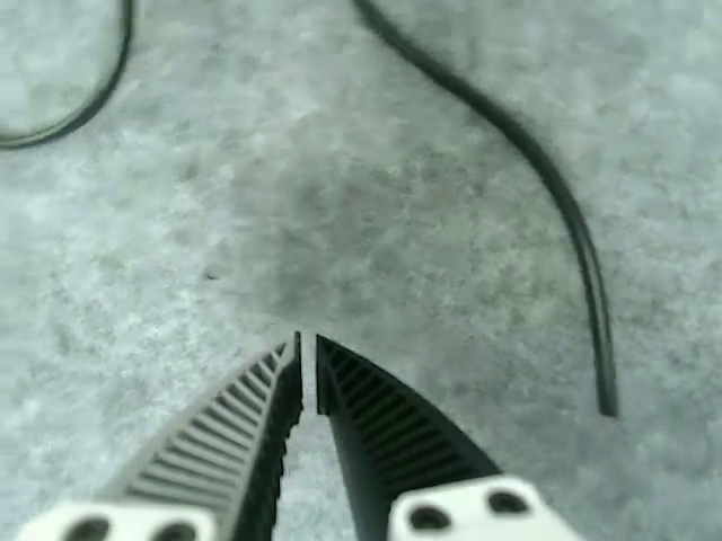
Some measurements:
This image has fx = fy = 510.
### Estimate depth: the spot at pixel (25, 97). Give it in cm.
13.0

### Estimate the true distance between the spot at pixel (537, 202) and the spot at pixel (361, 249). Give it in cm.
4.6

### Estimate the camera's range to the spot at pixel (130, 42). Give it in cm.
12.7

